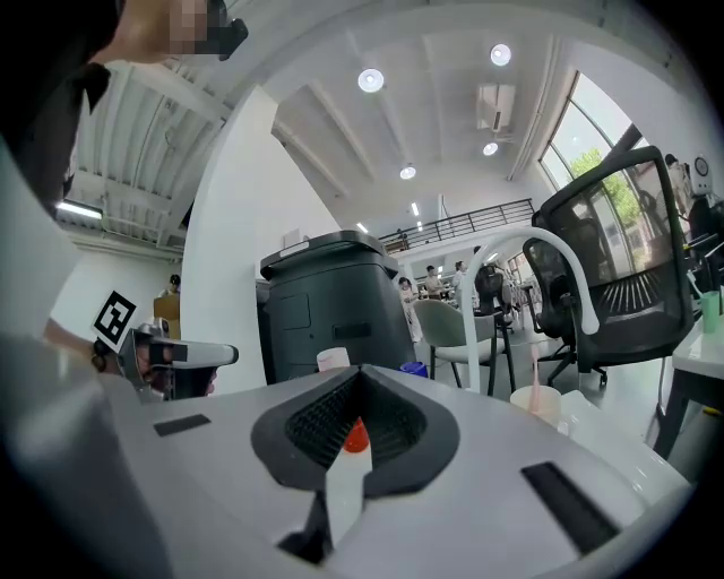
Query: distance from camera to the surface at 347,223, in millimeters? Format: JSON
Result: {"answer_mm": 6383}
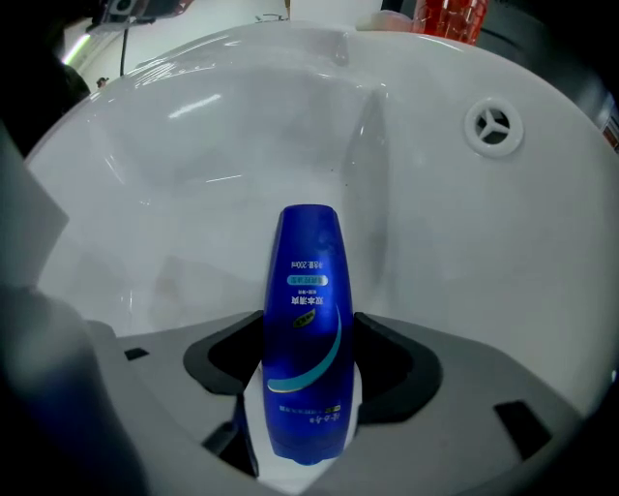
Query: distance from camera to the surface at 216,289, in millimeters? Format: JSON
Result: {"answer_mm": 104}
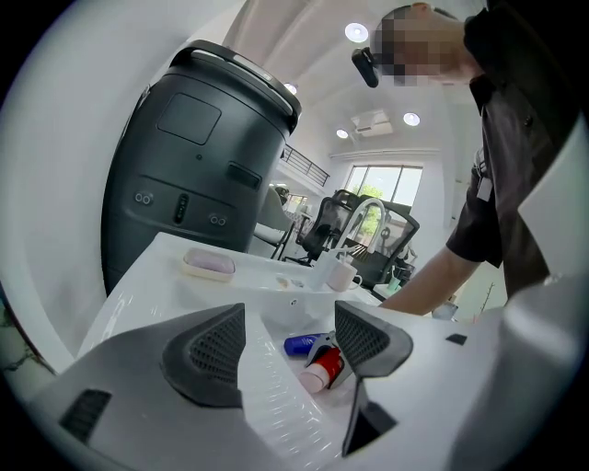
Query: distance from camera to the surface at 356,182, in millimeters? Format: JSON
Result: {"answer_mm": 5457}
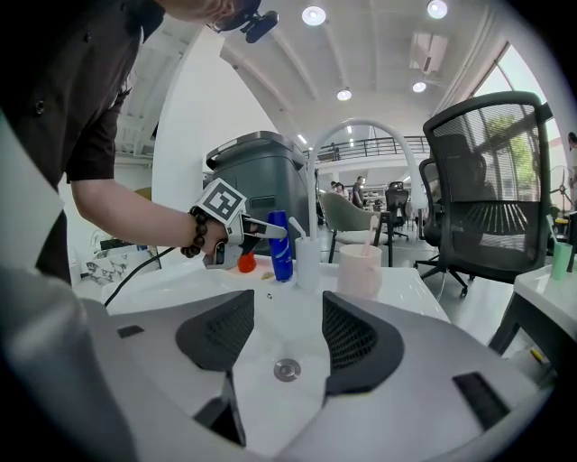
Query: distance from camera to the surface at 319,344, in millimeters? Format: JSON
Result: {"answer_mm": 245}
